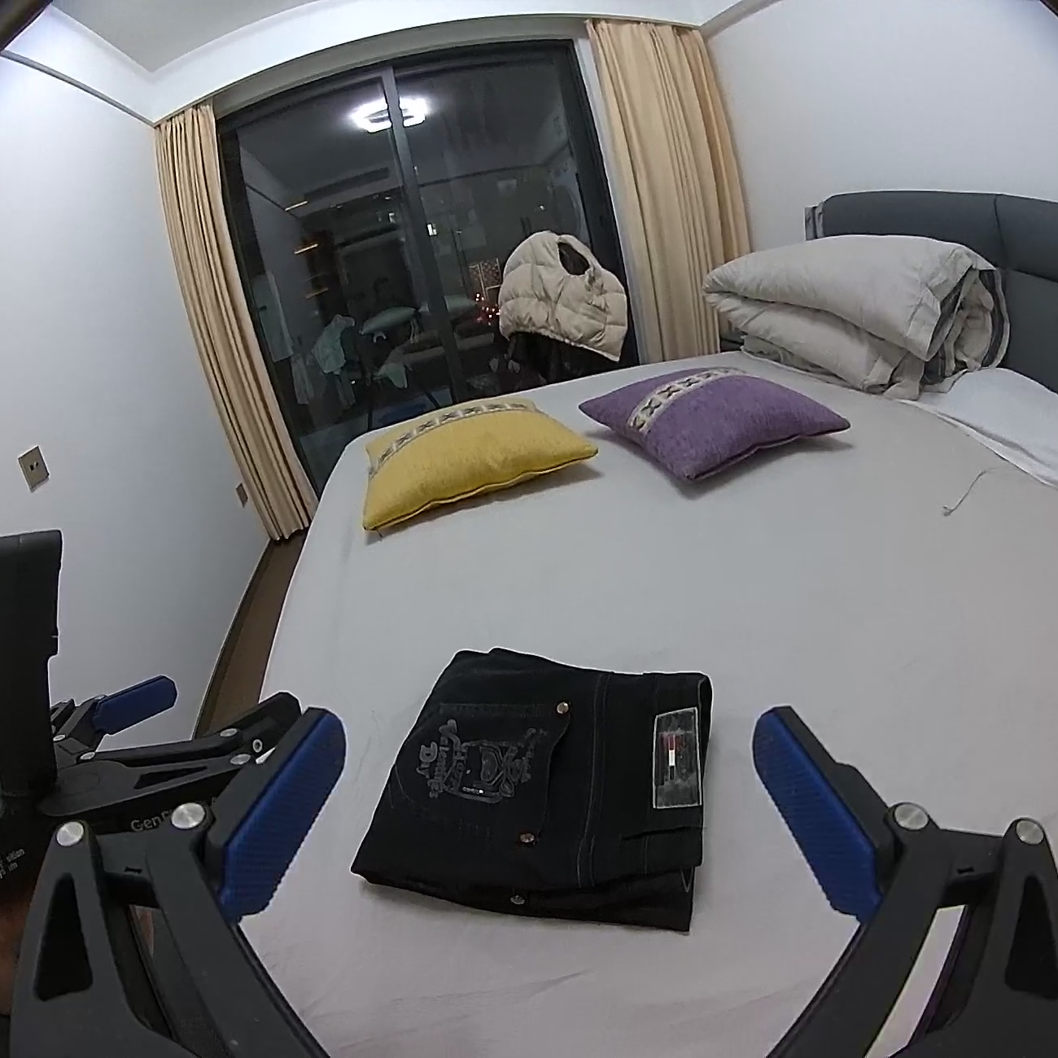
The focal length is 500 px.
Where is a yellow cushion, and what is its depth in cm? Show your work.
Location: (465, 461)
Edges: (367, 485), (558, 420)
Size in the image = sqrt((558 - 367)^2 + (485 - 420)^2) = 202 px
Physical size: about 36.5 cm
Distance from the camera = focal length * physical size / size in the image = 500 * 36.5 / 202 = 90.3 cm
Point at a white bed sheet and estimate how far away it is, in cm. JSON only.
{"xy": [832, 587], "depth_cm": 54.4}
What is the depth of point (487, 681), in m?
0.445
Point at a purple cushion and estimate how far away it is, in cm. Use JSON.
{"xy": [714, 420], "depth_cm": 77.9}
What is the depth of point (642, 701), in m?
0.386
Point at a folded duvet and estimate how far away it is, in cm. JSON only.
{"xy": [864, 306], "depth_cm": 95.3}
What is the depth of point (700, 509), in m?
0.731
